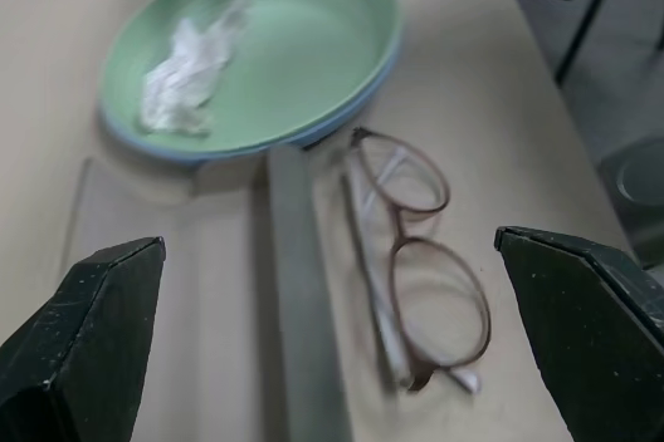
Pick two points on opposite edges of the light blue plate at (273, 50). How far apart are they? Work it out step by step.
Real size: about 18.4 cm
Edge pixels: (103, 80), (401, 28)
Size in the image = sqrt((401 - 103)^2 + (80 - 28)^2) = 303 px
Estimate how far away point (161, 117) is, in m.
0.296
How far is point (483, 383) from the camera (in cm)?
17.9
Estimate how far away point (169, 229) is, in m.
0.255
